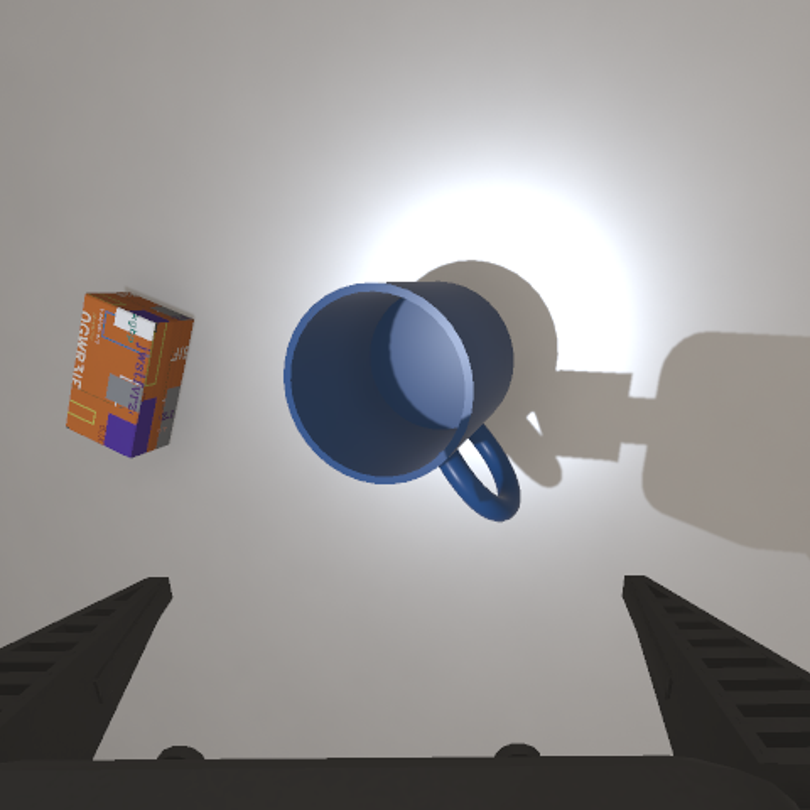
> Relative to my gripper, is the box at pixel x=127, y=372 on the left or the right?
left
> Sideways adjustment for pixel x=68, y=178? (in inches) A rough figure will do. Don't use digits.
eight inches left
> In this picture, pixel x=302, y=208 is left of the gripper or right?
left
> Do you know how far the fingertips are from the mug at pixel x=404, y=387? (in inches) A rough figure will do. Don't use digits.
seven inches
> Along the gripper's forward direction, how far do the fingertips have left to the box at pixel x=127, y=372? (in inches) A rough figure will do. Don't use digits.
eight inches
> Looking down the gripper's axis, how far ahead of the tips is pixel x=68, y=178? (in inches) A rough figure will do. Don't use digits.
ten inches
